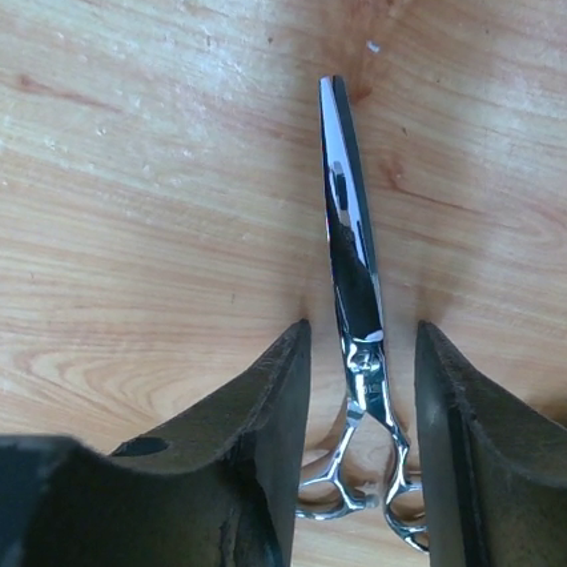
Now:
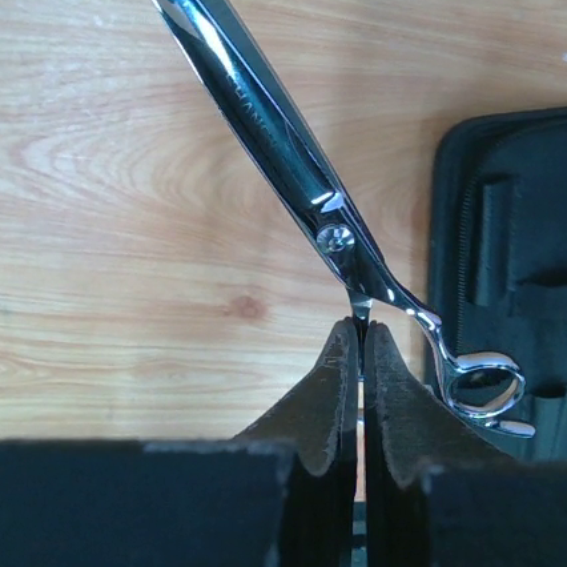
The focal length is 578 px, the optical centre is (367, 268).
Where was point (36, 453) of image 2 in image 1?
on the gripper
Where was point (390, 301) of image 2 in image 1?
moved
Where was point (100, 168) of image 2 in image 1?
[115, 387]
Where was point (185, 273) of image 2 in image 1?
hidden
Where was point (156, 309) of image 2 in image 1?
hidden
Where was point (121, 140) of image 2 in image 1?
[142, 367]
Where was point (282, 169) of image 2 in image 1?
moved
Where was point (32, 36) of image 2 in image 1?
[46, 258]
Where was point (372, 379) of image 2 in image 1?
on the gripper
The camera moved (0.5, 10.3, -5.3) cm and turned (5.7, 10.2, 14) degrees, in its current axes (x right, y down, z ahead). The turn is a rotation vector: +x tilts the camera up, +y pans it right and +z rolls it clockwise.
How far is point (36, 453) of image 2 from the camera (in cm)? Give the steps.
Match in image 1: it moves with the camera, so can't triangulate
Depth ≈ 3.4 cm
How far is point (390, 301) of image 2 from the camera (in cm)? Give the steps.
Match in image 1: it moved, so can't triangulate
Depth ≈ 13.7 cm
